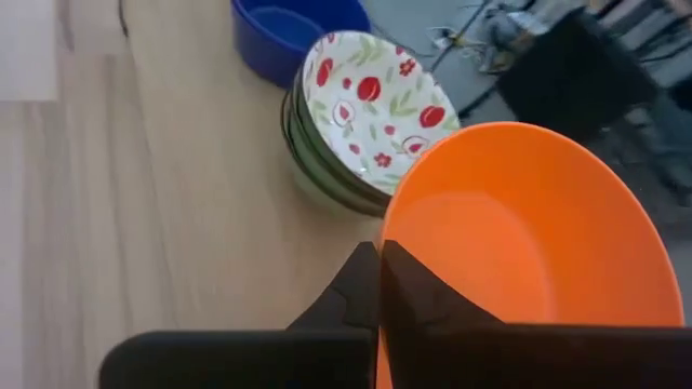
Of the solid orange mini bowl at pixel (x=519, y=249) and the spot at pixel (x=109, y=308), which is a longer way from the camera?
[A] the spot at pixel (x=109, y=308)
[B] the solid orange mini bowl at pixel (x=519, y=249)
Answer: A
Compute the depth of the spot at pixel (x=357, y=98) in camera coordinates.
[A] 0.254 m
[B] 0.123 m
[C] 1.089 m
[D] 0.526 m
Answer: A
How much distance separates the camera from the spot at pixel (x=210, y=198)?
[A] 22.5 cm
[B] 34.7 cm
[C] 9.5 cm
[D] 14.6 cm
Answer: A
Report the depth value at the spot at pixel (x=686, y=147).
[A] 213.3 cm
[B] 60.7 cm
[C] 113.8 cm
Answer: A
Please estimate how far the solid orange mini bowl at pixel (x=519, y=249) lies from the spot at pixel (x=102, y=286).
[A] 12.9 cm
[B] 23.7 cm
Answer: B
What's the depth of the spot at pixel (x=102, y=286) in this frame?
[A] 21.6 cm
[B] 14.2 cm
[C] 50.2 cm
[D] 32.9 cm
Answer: A
